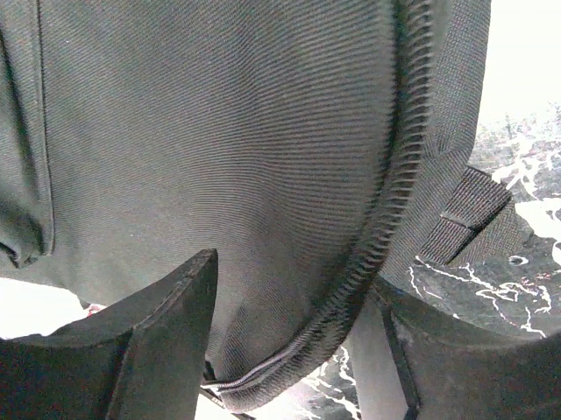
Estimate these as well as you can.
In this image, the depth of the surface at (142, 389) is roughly 72 mm.
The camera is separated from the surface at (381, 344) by 88 mm.
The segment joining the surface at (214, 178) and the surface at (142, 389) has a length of 109 mm.
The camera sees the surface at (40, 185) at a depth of 210 mm.
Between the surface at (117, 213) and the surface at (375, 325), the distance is 168 mm.
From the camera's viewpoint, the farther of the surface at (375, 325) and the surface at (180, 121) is the surface at (180, 121).
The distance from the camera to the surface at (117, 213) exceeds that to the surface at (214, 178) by 44 mm.
